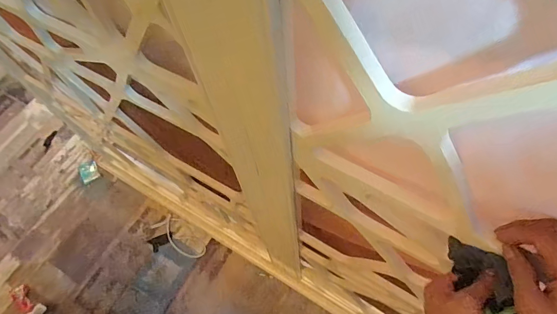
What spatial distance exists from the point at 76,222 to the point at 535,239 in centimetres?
153.9

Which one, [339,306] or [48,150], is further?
[48,150]

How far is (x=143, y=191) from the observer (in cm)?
148.2

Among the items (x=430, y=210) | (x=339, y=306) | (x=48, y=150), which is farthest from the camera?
(x=48, y=150)

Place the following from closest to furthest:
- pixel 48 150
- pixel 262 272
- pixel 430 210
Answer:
pixel 430 210 < pixel 262 272 < pixel 48 150

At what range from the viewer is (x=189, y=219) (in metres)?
1.425

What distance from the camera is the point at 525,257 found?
0.346 m

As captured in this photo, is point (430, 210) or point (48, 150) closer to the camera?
point (430, 210)

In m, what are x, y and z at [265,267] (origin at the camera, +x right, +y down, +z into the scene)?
(-0.046, 0.404, 1.327)

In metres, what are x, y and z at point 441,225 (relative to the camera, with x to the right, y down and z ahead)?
(0.179, 0.075, 0.398)

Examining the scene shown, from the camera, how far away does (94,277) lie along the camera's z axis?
1.363m

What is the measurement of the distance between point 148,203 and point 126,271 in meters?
0.265

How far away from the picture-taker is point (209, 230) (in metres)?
1.395

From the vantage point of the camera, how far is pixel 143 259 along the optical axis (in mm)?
1389

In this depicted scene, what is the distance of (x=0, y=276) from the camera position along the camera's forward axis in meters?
1.380

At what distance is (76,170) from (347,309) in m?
1.258

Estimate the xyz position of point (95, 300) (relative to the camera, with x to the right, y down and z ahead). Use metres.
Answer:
(-0.668, 0.524, 1.325)

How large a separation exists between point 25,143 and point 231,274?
117.4 cm

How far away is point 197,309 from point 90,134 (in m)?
0.723

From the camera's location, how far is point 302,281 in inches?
49.07

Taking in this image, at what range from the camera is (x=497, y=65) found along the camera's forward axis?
247 millimetres

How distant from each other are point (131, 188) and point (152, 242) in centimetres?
25.2

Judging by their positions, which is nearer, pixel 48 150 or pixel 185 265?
pixel 185 265
